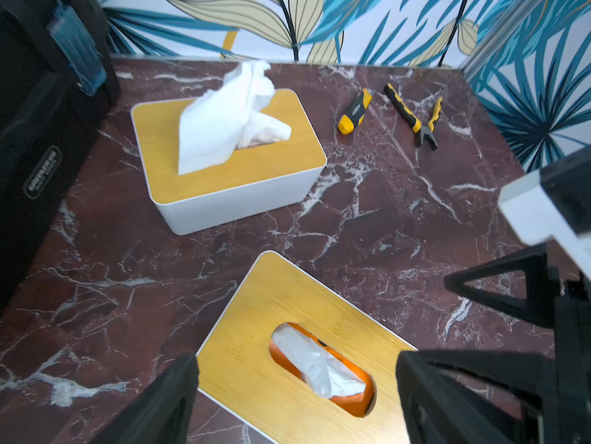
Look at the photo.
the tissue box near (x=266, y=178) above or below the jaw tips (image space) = above
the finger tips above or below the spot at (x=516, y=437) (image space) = above
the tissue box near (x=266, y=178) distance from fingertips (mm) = 224
